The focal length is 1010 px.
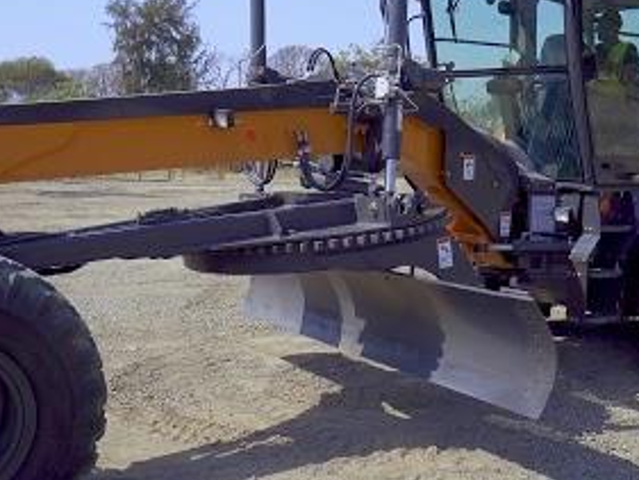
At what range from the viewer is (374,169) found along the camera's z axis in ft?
18.7

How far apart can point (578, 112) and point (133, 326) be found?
3.79 m

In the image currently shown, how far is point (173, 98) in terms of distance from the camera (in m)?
4.97

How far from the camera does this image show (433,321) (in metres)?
5.63

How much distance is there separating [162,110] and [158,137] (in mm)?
136

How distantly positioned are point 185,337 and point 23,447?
3.86m

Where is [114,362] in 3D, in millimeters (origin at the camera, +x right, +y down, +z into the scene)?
(-1363, 817, 6785)

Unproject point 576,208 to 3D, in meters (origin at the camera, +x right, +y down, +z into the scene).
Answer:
(1.65, -0.20, 6.49)

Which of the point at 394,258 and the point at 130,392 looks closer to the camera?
the point at 394,258

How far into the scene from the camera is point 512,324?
5034mm

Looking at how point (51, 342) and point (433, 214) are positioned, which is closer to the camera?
point (51, 342)

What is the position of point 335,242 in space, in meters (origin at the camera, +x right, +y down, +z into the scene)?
(0.08, 0.01, 4.99)

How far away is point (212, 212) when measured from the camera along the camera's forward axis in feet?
17.3

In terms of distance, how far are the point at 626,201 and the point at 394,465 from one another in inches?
111

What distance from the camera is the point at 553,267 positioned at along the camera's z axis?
6320mm

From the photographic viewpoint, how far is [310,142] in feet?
18.0

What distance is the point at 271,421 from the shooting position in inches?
219

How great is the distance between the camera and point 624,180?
6636 mm

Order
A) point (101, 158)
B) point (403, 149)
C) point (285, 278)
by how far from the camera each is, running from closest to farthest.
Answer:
point (101, 158) < point (403, 149) < point (285, 278)

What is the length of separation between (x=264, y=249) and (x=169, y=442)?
115 cm

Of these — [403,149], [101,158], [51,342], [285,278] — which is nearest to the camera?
[51,342]

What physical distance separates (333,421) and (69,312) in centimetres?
217
